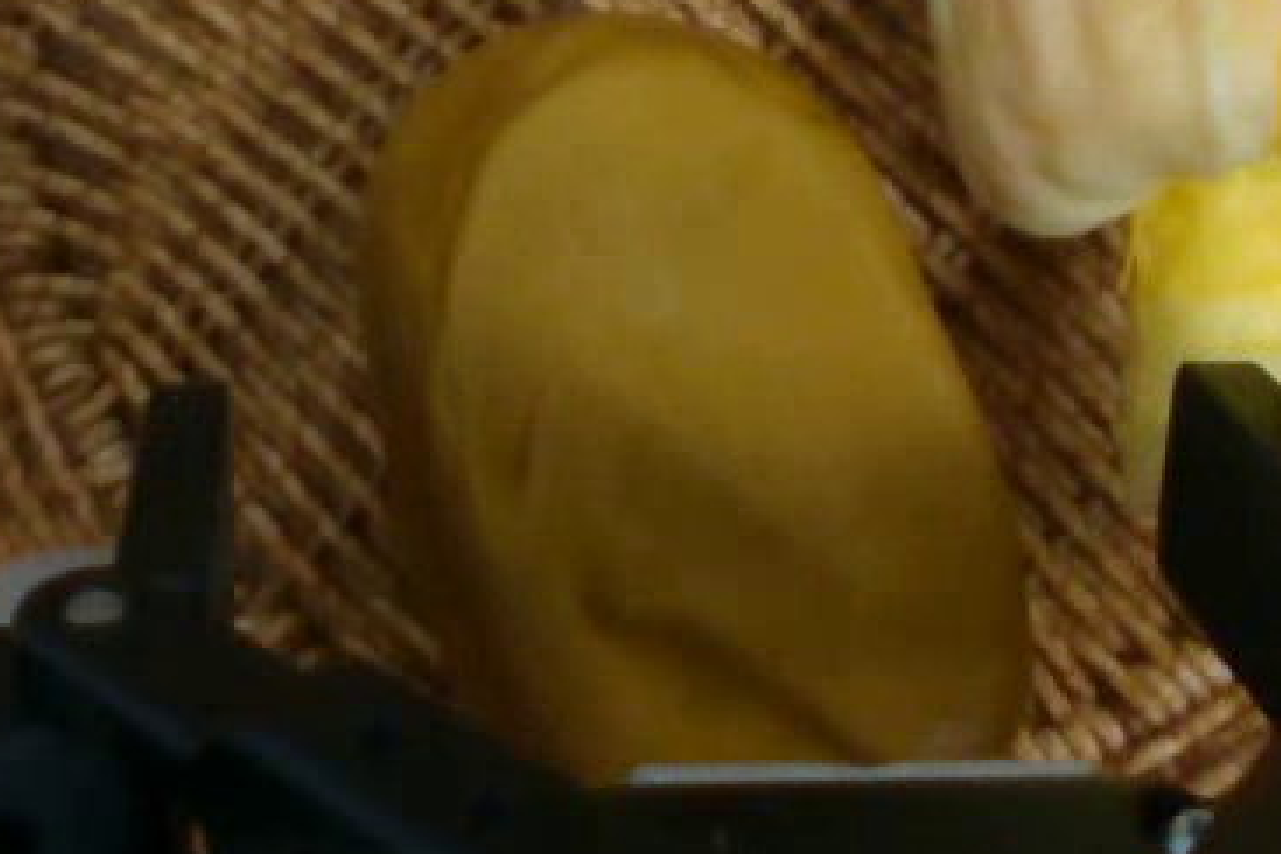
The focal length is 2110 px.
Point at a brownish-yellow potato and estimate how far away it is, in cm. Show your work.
Pixel: (698, 414)
Endpoints: (386, 438), (959, 364)
Span in pixels = √((959 - 386)² + (438 - 364)²) = 578 px
Real span ≈ 5.5 cm
Depth = focal length × real span / span in pixels = 2110 × 5.5 / 578 = 20.1 cm
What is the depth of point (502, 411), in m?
0.20
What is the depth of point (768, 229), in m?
0.20
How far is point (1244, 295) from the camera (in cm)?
19.9
